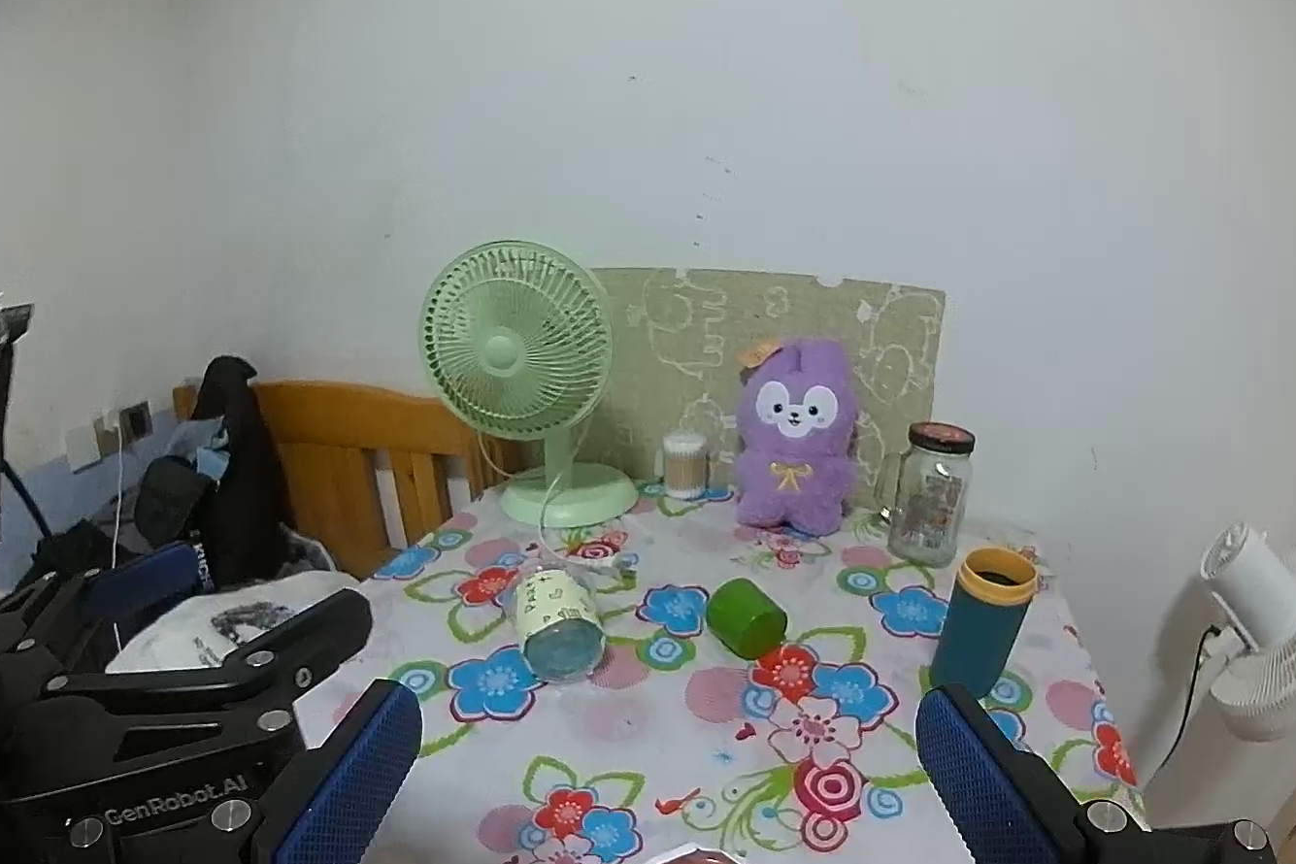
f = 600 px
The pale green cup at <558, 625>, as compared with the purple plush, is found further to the left in the image.
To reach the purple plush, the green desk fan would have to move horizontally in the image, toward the right.
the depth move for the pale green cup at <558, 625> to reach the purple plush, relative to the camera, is farther
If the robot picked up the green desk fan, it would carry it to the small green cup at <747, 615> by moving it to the right in the frame.
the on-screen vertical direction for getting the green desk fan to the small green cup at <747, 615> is down
